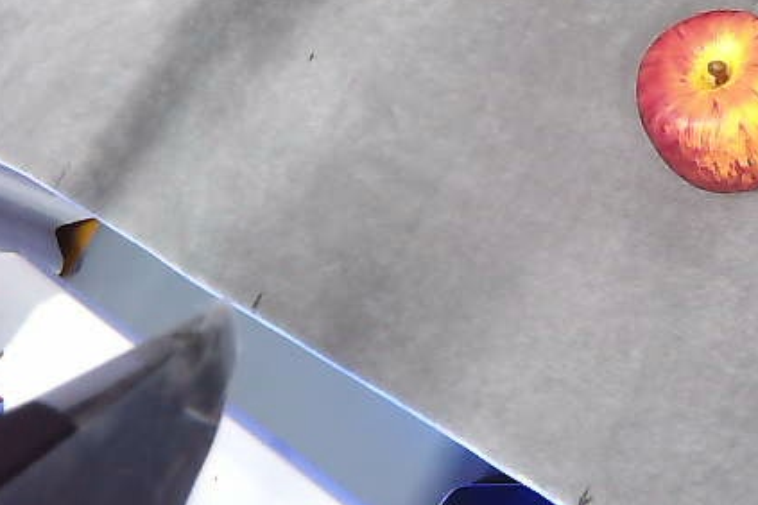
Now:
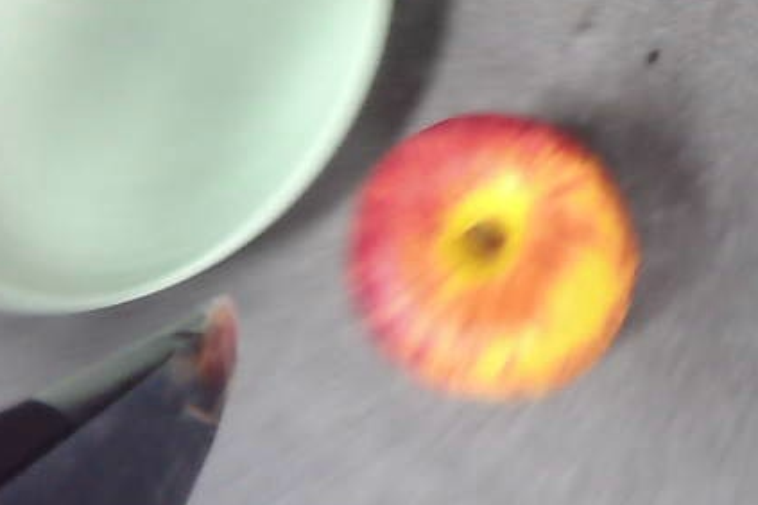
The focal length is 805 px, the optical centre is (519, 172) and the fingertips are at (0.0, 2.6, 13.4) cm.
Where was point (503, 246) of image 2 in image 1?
[729, 73]
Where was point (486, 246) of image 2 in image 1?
[718, 75]
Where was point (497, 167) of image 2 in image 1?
[720, 31]
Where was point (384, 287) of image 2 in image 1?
[661, 100]
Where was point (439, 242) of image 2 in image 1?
[691, 75]
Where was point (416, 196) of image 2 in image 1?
[675, 53]
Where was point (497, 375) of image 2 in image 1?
[735, 131]
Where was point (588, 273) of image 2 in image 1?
out of view
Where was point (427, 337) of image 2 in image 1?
[689, 121]
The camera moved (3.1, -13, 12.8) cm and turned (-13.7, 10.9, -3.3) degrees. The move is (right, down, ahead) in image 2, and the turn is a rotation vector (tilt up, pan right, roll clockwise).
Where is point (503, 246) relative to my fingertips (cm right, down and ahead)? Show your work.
In image 1: (729, 73)
Lens distortion: small
With the camera's turn undone = (729, 73) rotated by (13.7, -10.9, 3.3) degrees = (589, -118)
Parallax in y = -118 - 246 = -364 px
Pixels from centre = -118 - 172 = -290 px
Depth = (focal length * move down - pixels from centre * move ahead) / parallax = (805 * (-13) - (-290) * 12.8) / (-364) = (-10465 - (-3712)) / (-364) = -6753 / (-364) = 18.6 cm
Right of the camera = (x - centre x) * depth / focal length = (503 - 519) * 18.6 / 805 = -0.4 cm
Down from the camera = (y - centre y) * depth / focal length = (246 - 172) * 18.6 / 805 = 1.7 cm
Offset = (right, down, depth) - fingertips = (-0.4, 1.7, 18.6) - (0.0, 2.6, 13.4) = (-0.4, -0.9, 5.2) cm
If I closed now, would that point be between the fingertips? no
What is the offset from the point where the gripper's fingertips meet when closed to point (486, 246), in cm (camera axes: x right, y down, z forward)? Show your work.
In image 1: (718, 75)
Lens distortion: small
With the camera's turn undone = (718, 75) rotated by (13.7, -10.9, 3.3) degrees = (578, -117)
Parallax in y = -117 - 246 = -363 px
Pixels from centre = -117 - 172 = -289 px
Depth = (focal length * move down - pixels from centre * move ahead) / parallax = (805 * (-13) - (-289) * 12.8) / (-363) = (-10465 - (-3699.2)) / (-363) = -6765.8 / (-363) = 18.6 cm
Right of the camera = (x - centre x) * depth / focal length = (486 - 519) * 18.6 / 805 = -0.8 cm
Down from the camera = (y - centre y) * depth / focal length = (246 - 172) * 18.6 / 805 = 1.7 cm
Offset = (right, down, depth) - fingertips = (-0.8, 1.7, 18.6) - (0.0, 2.6, 13.4) = (-0.8, -0.9, 5.2) cm
If I closed now, would that point be between the fingertips? no
